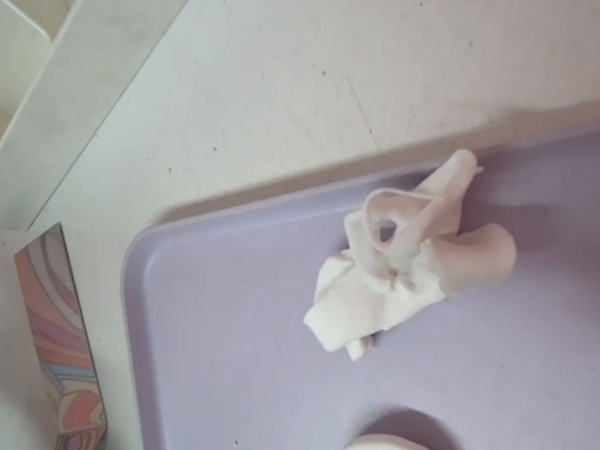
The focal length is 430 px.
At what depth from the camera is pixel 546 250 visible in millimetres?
136

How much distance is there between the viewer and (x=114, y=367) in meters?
0.289

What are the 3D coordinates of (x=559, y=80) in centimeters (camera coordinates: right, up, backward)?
(8.5, 4.4, -13.7)

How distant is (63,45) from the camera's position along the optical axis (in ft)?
0.788

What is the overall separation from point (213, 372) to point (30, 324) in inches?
7.70

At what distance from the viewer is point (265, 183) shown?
0.212 m

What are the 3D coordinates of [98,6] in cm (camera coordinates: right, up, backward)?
(-9.1, 9.2, -23.1)

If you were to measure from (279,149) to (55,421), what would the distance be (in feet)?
0.895

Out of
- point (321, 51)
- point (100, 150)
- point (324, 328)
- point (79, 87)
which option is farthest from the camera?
point (100, 150)

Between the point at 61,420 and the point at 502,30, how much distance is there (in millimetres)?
360

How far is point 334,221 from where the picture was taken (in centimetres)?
18.7

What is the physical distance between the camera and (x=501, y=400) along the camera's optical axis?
0.468ft

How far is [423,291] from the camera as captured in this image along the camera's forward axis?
15.4 centimetres

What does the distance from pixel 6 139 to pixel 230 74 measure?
138 millimetres

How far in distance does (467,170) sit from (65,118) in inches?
9.33

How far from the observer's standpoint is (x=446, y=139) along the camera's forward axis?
0.159 metres

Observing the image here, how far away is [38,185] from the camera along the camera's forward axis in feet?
1.034

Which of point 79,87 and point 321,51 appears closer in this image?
point 321,51

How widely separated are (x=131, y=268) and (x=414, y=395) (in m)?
0.179

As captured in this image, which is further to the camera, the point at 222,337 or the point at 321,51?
the point at 222,337

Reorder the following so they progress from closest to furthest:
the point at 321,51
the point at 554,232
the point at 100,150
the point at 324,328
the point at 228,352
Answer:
1. the point at 554,232
2. the point at 324,328
3. the point at 321,51
4. the point at 228,352
5. the point at 100,150

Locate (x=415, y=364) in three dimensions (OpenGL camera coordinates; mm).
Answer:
(46, -52, -163)
